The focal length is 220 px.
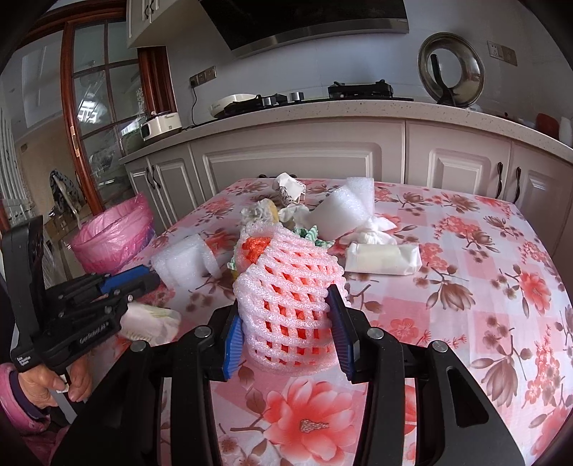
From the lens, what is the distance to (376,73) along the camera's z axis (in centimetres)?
75.0

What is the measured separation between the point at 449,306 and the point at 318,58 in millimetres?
1141

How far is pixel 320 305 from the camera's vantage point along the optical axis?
0.336 feet

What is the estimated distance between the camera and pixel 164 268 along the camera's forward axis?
27.0cm

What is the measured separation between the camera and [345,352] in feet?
0.241

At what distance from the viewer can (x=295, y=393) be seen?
15.5cm

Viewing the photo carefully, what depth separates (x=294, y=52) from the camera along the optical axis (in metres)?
0.836

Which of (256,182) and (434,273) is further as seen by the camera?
(256,182)

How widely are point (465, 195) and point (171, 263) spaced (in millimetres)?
599

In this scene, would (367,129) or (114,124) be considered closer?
(367,129)

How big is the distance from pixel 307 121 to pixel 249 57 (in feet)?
2.903

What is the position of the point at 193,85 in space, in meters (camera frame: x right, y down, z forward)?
(-0.662, -1.065, 1.178)

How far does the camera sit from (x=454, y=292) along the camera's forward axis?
201 millimetres

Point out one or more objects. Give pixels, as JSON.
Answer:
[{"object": "pink foam mesh fruit sleeve", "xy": [287, 283]}]

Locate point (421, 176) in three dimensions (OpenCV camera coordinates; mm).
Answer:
(328, -148, 459)

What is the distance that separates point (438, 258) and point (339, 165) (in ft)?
1.223

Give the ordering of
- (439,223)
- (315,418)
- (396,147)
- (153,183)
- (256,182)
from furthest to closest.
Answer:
1. (153,183)
2. (256,182)
3. (396,147)
4. (439,223)
5. (315,418)

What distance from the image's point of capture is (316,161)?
571mm
